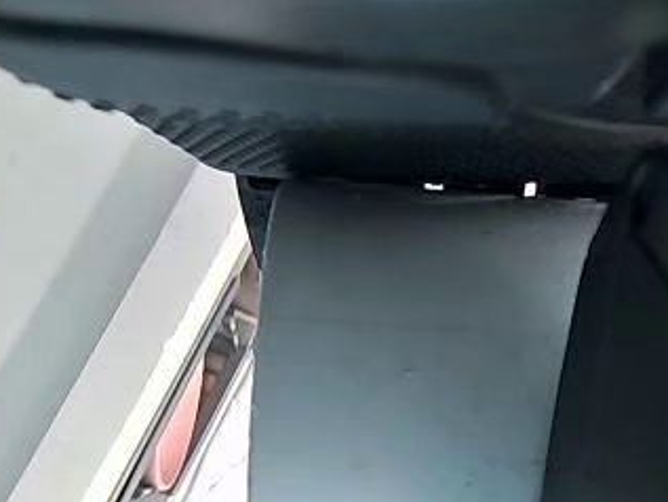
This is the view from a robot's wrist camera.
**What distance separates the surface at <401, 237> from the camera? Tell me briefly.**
The surface at <401, 237> is at a depth of 8.5 cm.

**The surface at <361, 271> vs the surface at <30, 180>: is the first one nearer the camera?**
yes

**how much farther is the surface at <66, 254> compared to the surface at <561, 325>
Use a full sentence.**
Measured from the camera, the surface at <66, 254> sits behind the surface at <561, 325> by 41.5 cm.

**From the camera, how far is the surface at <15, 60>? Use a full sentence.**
In this image, the depth of the surface at <15, 60> is roughly 5.8 cm.

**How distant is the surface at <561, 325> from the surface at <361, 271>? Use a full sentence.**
Measured in 3D, the distance from the surface at <361, 271> to the surface at <561, 325> is 2.7 cm.

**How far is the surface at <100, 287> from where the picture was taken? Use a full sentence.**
Seen from the camera, the surface at <100, 287> lies at a depth of 48.3 cm.

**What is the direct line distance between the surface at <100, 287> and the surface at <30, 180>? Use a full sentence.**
The straight-line distance between the surface at <100, 287> and the surface at <30, 180> is 9.1 cm.

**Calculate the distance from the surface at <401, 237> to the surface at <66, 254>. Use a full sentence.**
The vector from the surface at <401, 237> to the surface at <66, 254> has a length of 44.9 cm.

